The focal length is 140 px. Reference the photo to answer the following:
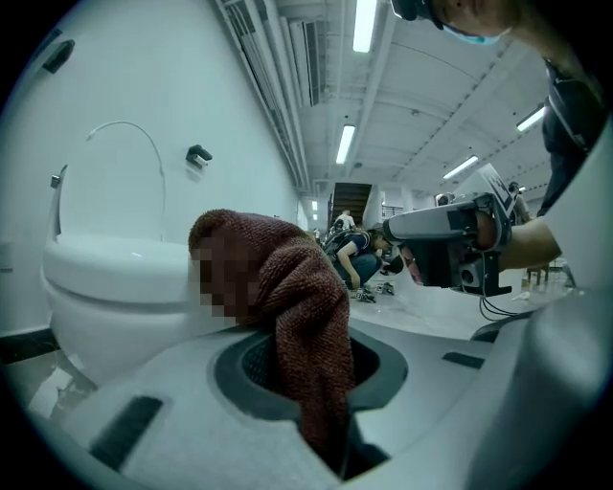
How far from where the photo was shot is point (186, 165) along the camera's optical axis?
0.761 m

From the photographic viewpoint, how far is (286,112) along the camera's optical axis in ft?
5.859

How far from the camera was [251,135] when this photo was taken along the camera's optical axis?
1.571 meters

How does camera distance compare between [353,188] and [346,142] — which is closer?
[346,142]

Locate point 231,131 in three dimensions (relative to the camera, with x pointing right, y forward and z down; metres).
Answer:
(-0.770, 1.170, -1.156)

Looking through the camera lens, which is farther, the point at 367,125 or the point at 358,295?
the point at 367,125

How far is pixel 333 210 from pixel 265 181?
3426mm

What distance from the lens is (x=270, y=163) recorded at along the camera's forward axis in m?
2.357

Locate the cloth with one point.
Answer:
(291, 305)

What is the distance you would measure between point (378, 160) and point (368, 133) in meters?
1.045

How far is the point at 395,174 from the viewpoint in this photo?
3.807m

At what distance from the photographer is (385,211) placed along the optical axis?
14.526 feet

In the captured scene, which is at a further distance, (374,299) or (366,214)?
(366,214)

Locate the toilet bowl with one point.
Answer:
(110,288)

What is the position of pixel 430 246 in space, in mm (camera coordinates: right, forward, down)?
(135, 129, 3)

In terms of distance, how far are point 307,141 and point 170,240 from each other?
3329mm

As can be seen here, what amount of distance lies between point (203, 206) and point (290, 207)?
11.072ft

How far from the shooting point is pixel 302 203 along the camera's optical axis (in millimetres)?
5312

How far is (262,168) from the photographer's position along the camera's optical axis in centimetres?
208.1
